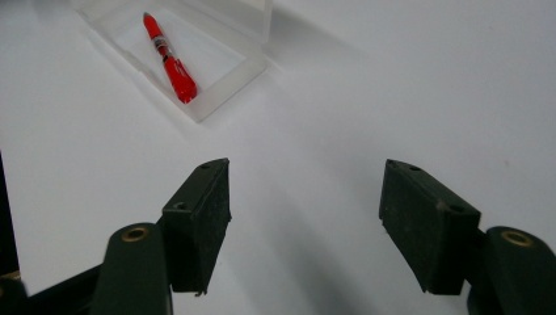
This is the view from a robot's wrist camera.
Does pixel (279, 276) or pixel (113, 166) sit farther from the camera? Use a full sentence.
Out of pixel (279, 276) and pixel (113, 166), the one further from the camera is pixel (113, 166).
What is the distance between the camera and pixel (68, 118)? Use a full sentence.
From the lens, pixel (68, 118) is about 229 millimeters away.
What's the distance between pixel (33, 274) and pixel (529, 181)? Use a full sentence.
A string stretched from pixel (33, 274) to pixel (529, 181) would measure 275 millimeters.
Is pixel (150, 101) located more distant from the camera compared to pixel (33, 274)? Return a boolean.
true
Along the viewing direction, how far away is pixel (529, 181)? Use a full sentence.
Looking through the camera, pixel (529, 181) is about 142 millimeters away.
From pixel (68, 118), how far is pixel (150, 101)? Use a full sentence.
Taking depth into account, pixel (68, 118) and pixel (150, 101) are 71 millimeters apart.
